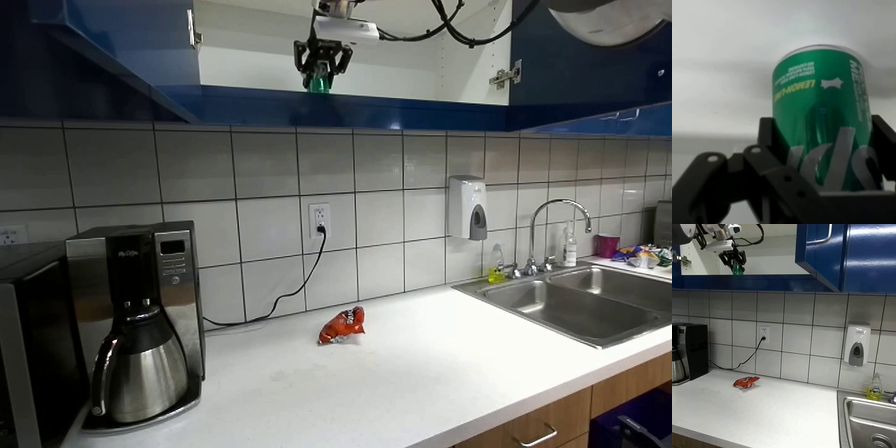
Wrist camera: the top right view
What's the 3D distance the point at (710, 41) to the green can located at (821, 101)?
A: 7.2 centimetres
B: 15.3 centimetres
A
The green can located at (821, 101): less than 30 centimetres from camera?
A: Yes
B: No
A
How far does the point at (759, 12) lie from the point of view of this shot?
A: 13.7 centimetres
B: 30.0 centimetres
A
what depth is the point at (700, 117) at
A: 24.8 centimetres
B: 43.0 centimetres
A
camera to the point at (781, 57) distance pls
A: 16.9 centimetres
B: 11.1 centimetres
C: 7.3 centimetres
A
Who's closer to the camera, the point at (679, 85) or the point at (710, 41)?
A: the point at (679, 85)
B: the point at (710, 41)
B
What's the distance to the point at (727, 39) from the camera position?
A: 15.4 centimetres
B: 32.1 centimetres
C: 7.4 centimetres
A
